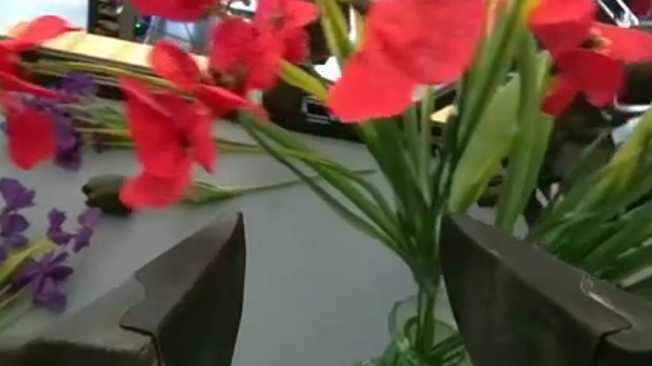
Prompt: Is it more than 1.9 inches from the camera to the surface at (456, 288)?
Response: Yes.

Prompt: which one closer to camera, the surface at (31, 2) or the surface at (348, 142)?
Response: The surface at (348, 142).

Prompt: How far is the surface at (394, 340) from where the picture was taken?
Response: 10.0 inches.

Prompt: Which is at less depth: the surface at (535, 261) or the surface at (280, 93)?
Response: The surface at (535, 261).

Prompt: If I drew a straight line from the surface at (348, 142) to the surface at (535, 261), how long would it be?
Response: 23.0 inches.

